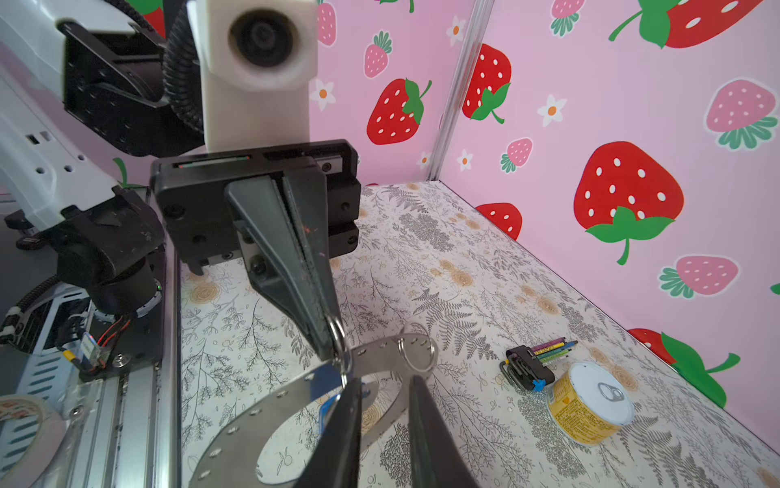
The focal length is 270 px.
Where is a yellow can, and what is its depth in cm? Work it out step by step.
Position in the image: (589, 402)
Edge pixels: (563, 430), (616, 379)
Size in pixels = √((616 - 563)² + (430 - 379)²) = 74 px
Real size ≈ 9.5 cm
Depth = focal length · real size / size in pixels = 270 · 9.5 / 74 = 34.7 cm
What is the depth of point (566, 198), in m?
0.623
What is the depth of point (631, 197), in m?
0.526
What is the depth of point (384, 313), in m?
0.448
